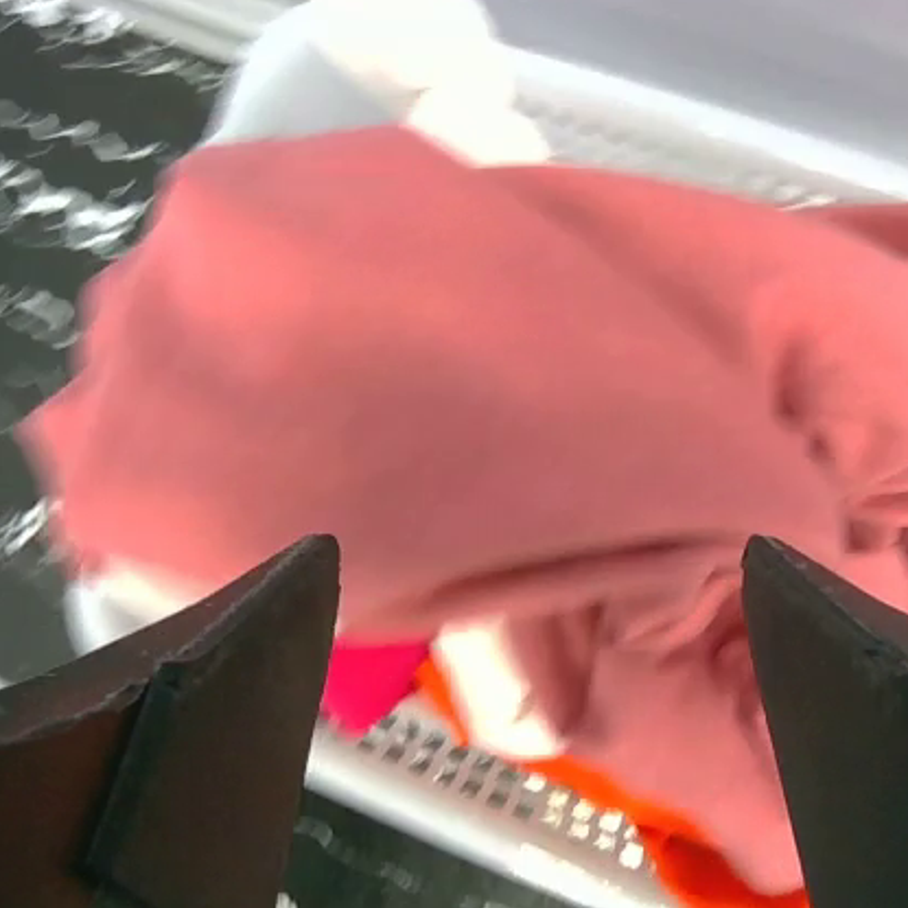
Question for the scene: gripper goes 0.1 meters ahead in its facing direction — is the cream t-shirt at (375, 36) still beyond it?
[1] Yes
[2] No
1

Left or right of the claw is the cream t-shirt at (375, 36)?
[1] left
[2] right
1

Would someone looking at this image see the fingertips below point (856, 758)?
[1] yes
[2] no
2

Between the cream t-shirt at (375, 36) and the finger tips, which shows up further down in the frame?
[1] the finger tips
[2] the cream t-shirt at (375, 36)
1

